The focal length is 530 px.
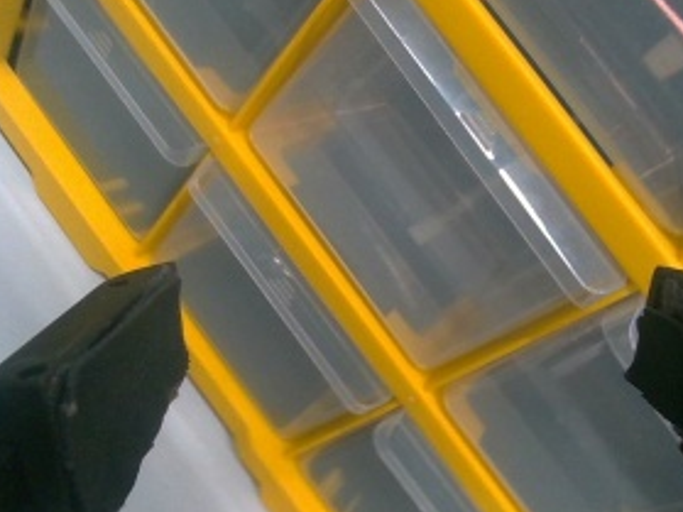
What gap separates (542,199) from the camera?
0.147 m

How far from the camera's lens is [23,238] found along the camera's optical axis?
25.5cm

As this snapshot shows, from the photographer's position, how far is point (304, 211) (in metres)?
0.200

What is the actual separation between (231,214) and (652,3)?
0.495ft

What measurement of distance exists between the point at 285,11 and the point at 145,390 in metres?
0.138

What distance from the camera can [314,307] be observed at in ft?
0.672

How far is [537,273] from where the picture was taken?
0.159 metres

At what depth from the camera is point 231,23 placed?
187 millimetres

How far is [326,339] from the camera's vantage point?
20.5 cm

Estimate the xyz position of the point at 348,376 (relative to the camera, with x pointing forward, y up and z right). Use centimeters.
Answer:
(20.5, -4.6, 0.3)

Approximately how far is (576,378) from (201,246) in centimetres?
15.8

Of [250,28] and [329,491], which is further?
[329,491]

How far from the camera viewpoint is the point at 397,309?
0.632 ft

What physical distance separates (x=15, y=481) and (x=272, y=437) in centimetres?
20.1

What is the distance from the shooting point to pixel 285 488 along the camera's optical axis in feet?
0.811

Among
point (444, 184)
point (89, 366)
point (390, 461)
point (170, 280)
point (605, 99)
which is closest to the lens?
point (89, 366)

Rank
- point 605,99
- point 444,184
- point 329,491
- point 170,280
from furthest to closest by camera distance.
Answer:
point 329,491 → point 444,184 → point 605,99 → point 170,280

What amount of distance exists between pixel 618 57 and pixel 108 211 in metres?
0.225

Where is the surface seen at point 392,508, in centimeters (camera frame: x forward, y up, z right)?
(22.8, -10.9, 2.2)

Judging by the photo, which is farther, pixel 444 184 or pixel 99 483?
pixel 444 184

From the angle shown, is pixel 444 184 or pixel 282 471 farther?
pixel 282 471

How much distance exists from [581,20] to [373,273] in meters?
0.102

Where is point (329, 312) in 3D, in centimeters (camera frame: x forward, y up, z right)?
(20.4, -2.2, -0.5)
